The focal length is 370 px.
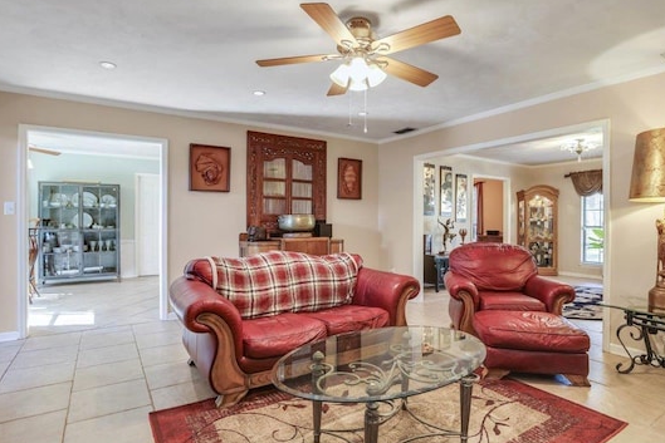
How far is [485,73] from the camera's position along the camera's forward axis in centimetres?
322

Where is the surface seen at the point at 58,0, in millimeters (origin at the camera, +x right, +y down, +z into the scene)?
(-1600, -1293, 2206)

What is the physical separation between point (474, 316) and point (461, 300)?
0.17 meters

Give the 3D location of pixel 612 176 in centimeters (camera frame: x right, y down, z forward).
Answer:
(250, -40, 329)

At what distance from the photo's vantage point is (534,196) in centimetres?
802

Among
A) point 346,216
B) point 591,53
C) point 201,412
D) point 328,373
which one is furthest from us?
point 346,216

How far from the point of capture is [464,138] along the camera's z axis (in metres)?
4.68

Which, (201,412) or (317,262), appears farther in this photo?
(317,262)

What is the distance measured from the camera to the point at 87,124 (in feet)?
13.3

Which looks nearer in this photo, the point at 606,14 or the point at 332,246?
the point at 606,14

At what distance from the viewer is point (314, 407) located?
1933 millimetres

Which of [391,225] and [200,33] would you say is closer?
[200,33]

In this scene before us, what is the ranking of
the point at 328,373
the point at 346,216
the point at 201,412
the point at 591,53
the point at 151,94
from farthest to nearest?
the point at 346,216
the point at 151,94
the point at 591,53
the point at 201,412
the point at 328,373

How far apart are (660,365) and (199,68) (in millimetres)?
4447

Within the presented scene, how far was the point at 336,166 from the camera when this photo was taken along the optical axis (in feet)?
18.7

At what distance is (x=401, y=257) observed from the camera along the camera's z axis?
18.7ft

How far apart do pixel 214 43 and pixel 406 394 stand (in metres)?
2.61

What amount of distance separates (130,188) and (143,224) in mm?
738

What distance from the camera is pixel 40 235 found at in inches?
260

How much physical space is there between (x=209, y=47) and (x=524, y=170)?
7.51 m

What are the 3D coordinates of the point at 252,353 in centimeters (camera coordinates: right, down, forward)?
(-51, 84, 237)

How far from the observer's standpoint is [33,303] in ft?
17.1

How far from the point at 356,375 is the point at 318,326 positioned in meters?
0.81
